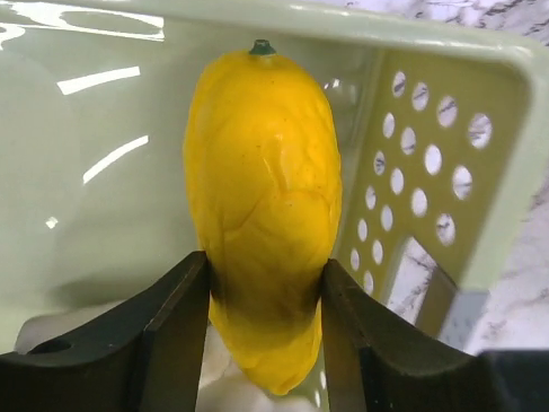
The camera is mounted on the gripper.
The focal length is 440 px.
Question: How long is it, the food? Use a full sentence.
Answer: The real-world length of the food comes to approximately 10.6 centimeters.

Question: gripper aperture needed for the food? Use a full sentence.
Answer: The span of the food from edge to edge is 4.2 centimeters.

